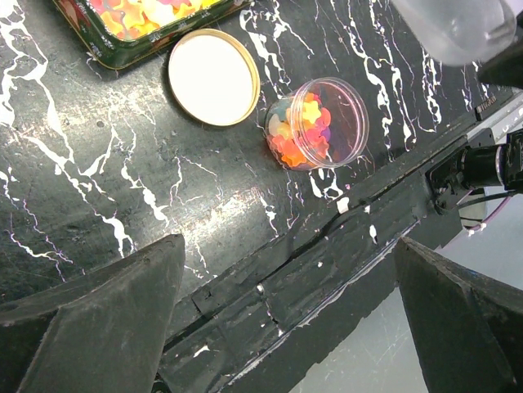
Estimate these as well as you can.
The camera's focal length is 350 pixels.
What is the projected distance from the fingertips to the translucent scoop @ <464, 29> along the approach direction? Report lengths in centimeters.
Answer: About 17cm.
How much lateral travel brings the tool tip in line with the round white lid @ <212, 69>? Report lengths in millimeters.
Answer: 71mm to the left.
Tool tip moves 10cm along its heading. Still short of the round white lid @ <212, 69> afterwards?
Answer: Yes.
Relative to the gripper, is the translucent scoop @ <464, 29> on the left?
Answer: No.
